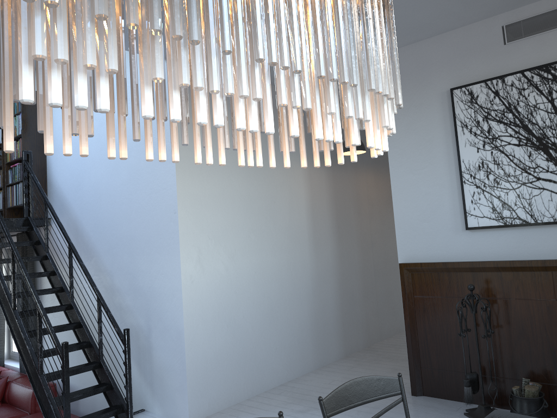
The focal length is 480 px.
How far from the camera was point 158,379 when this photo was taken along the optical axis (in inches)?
176

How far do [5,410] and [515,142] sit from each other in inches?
234

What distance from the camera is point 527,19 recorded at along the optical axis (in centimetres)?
400

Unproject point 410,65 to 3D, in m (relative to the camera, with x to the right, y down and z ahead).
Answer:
(1.28, -1.20, 4.65)

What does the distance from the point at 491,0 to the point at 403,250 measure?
230 cm

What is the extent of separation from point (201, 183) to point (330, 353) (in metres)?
2.74

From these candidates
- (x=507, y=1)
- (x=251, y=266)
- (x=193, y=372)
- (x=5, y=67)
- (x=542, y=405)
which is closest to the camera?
(x=5, y=67)

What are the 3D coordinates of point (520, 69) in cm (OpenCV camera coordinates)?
(201, -100, 401)

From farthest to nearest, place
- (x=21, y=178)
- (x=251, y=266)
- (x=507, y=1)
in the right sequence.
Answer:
(x=21, y=178)
(x=251, y=266)
(x=507, y=1)

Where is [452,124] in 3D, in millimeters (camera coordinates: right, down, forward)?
(1578, -587, 4375)

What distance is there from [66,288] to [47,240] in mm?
676

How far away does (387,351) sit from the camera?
20.3 ft

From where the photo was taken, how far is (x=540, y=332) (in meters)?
3.83

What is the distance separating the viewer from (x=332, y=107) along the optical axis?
678 mm

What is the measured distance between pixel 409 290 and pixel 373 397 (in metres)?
2.70

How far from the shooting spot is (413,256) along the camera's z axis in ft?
15.0

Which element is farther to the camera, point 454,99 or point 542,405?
point 454,99

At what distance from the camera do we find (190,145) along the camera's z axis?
4.56 metres

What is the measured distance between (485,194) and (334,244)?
93.8 inches

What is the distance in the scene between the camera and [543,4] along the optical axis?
12.8 ft

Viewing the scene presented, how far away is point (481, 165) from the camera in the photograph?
4.16m

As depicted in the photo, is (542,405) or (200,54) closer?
(200,54)

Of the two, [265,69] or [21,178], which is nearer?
[265,69]
